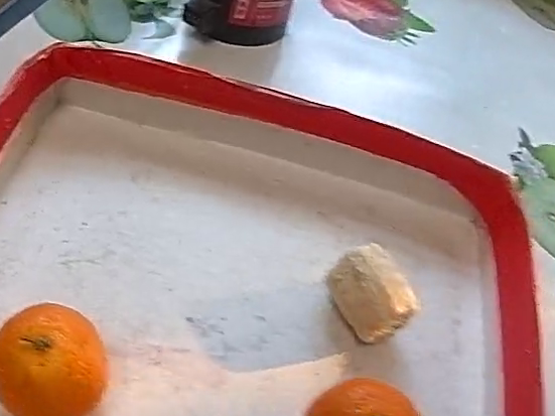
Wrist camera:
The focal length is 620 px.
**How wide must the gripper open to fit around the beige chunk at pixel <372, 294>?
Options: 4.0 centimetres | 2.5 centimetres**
2.5 centimetres

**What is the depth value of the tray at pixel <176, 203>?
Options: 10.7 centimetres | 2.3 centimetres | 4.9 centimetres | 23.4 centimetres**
23.4 centimetres

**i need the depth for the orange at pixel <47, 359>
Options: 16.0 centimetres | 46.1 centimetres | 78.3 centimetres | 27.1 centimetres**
16.0 centimetres

